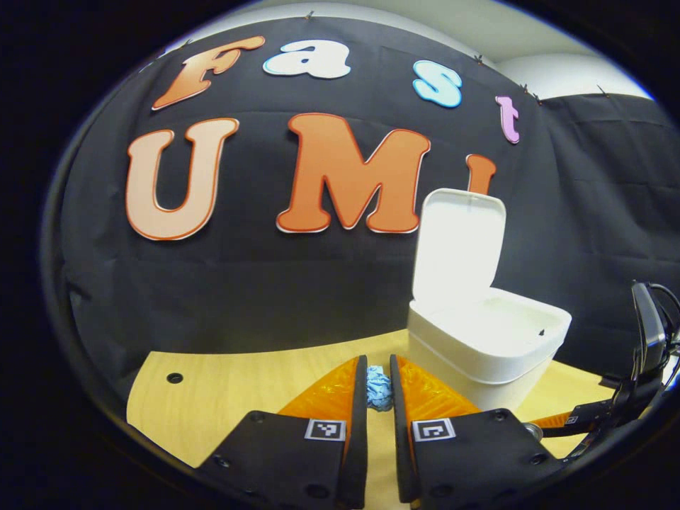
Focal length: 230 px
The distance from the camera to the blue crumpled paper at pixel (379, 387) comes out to 11.3 cm.
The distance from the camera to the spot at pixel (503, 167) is 61.5 cm.
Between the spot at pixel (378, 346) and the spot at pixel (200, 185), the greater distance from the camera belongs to the spot at pixel (378, 346).
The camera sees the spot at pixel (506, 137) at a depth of 57.2 cm.
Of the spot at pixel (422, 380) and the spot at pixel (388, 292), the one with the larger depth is the spot at pixel (388, 292).
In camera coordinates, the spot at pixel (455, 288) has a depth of 34.4 cm.
